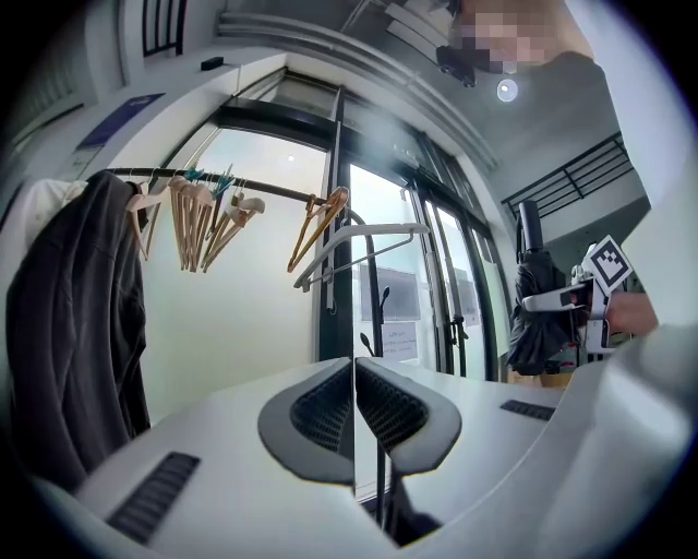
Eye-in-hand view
1. Find the depth of point (x=484, y=246). A rough figure will do.
1.96 m.
2. Quick one: point (x=383, y=147) nearer the lens than point (x=433, y=169)? Reply YES or NO.
YES.
3. Can you tell how far point (x=385, y=368) is from the camera? A rough figure will do.
0.09 m.
4. Estimate the distance between the camera and point (x=413, y=250). A rough figure will do.
1.10 m.
5. In terms of distance to the camera, which is greater: point (x=296, y=139) or point (x=223, y=304)?
Point (x=296, y=139).
